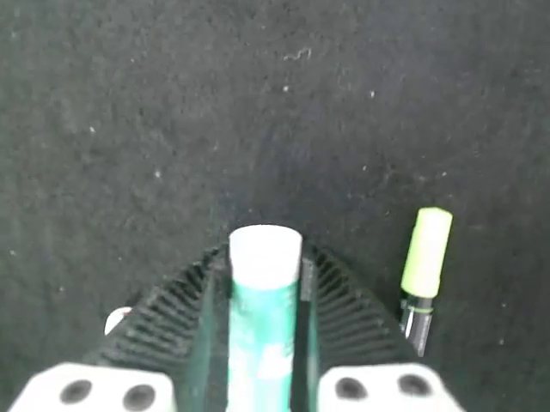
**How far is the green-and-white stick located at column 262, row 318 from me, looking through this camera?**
About 0.116 m

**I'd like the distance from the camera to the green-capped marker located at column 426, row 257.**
About 0.116 m

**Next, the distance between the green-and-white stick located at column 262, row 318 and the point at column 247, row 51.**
About 0.079 m

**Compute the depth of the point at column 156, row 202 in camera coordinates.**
About 0.126 m

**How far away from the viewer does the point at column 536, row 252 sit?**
About 0.124 m

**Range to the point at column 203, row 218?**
About 0.126 m

